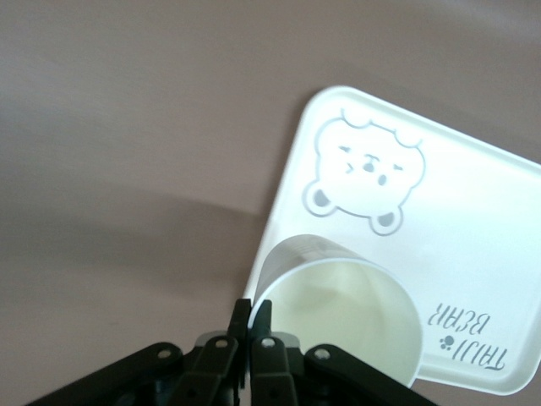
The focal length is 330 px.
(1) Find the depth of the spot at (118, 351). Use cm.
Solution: 26.3 cm
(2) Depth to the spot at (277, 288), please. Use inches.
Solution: 9.0 in
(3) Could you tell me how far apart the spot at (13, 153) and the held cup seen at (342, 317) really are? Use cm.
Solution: 25.5 cm
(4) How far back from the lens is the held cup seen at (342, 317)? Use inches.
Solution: 8.3 in
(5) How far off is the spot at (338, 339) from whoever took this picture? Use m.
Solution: 0.205 m
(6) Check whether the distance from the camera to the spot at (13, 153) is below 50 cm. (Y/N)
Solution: Y
